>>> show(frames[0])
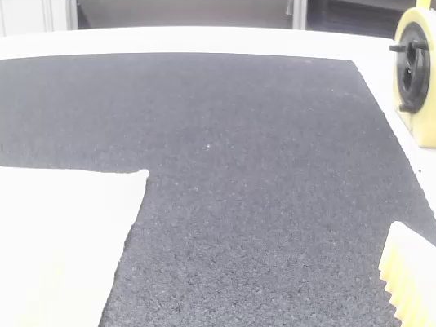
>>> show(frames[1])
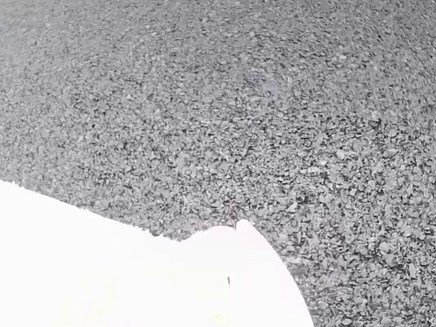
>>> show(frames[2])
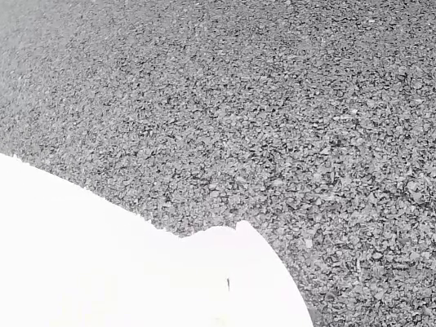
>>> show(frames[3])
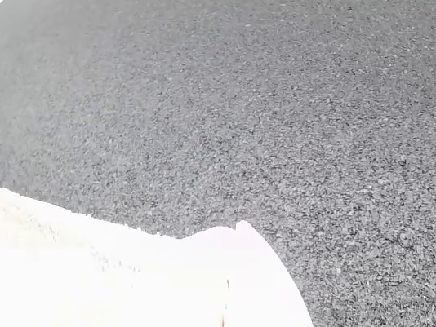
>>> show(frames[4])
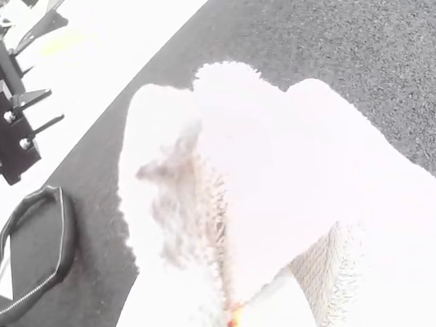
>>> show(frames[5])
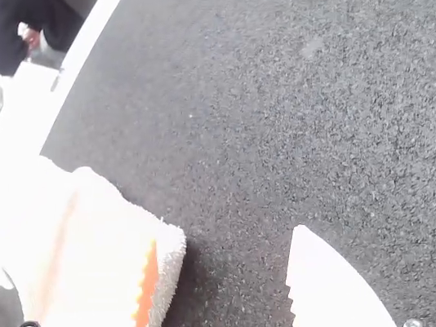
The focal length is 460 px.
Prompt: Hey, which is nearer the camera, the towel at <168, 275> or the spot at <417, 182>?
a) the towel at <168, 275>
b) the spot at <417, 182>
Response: b

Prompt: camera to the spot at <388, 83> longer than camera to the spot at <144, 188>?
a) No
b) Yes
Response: a

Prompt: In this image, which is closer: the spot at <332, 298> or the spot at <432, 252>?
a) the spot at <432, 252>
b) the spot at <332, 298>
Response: b

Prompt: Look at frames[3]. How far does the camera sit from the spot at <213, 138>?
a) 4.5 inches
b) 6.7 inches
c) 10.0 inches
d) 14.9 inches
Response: c

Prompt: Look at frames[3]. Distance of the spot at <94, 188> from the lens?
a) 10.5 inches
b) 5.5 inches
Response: a

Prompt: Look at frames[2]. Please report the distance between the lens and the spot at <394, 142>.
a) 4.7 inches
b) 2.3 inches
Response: a

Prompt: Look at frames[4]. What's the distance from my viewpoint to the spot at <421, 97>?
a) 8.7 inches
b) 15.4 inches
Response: a

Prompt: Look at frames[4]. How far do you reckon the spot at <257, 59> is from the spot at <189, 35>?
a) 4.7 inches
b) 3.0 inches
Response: a

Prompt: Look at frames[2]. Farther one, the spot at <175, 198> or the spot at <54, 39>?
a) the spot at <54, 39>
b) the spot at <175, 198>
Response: a

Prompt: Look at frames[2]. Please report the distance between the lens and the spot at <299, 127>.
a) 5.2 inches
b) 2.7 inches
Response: a

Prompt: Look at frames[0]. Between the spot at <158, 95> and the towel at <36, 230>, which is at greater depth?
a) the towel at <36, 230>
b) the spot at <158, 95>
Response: b

